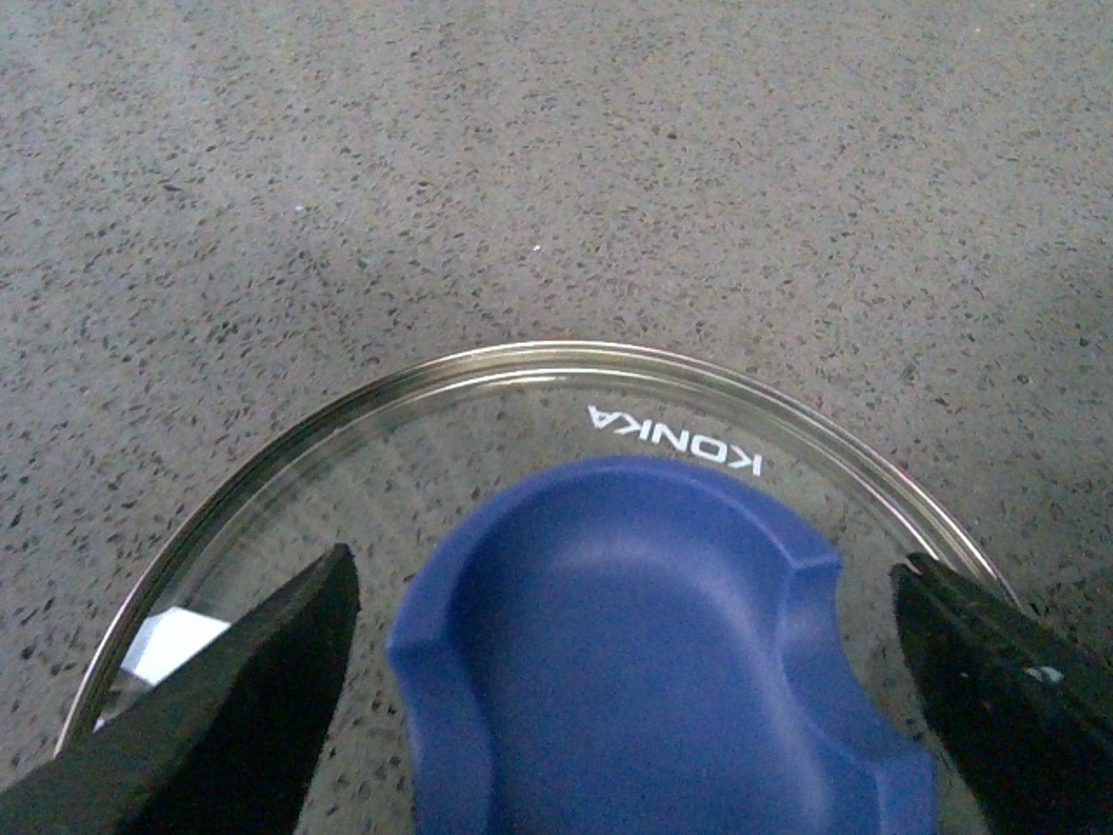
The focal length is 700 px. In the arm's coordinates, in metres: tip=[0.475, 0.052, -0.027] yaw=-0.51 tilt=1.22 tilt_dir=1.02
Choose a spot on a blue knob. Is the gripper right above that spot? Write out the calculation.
Blue knob: pixel (644, 661)
Where the gripper would land: (616, 573)
Offset right in the picture ≈ 0.000 m
Offset up in the picture ≈ -0.018 m
Picture right, in the arm's axes = (cos(yaw), sin(yaw)) = (cos(-0.51), sin(-0.51)) = (0.873, -0.488)
Picture up, in the arm's axes = (-sin(yaw), cos(yaw)) = (0.488, 0.873)
Move = offset right × picture right + offset up × picture up = 0.000 × (0.873, -0.488) + (-0.018) × (0.488, 0.873) = (-0.009, -0.016) m
Target = tip + move = (0.475, 0.052) + (-0.009, -0.016) = (0.466, 0.036) m
Distance to move = √((-0.009)² + (-0.016)²) = 0.018 m
Lined up (within 0.02 m)? 0.018 < 0.02, so yes
